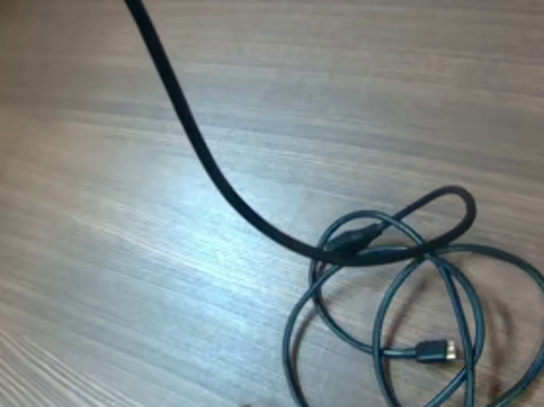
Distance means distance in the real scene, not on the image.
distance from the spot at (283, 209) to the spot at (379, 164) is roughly 86 mm
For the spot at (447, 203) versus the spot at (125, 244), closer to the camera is the spot at (447, 203).
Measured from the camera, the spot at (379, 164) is 524 mm away.
